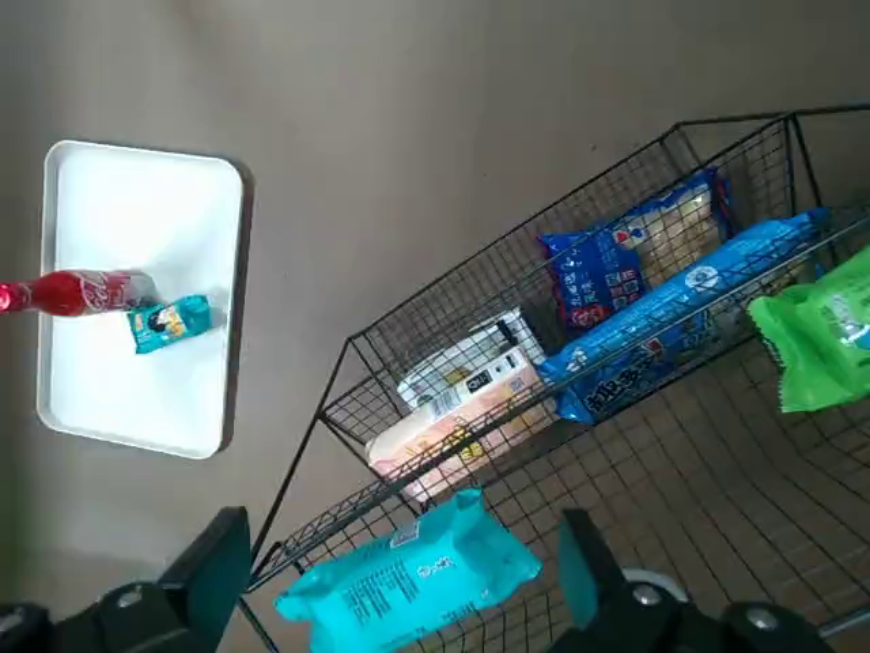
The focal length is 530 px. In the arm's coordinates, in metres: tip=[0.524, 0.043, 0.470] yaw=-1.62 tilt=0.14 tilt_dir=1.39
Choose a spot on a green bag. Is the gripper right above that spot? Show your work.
Green bag: pixel (813, 325)
Where the gripper would land: (484, 343)
Offset right in the picture ~ 0.150 m
Offset up in the picture ~ 0.049 m
Picture right, in the arm's axes = (cos(yaw), sin(yaw)) = (cos(-1.62), sin(-1.62)) = (-0.049, -0.999)
Picture up, in the arm's axes = (-sin(yaw), cos(yaw)) = (0.999, -0.049)
Move = offset right * picture right + offset up * picture up = 0.150 * (-0.049, -0.999) + 0.049 * (0.999, -0.049) = (0.042, -0.152) m
Goal = tip + move = (0.524, 0.043) + (0.042, -0.152) = (0.566, -0.109) m
Length of the move = sqrt(0.042**2 + (-0.152)**2) = 0.158 m
Lined up (within 0.02 m)? 0.158 >= 0.02, so no
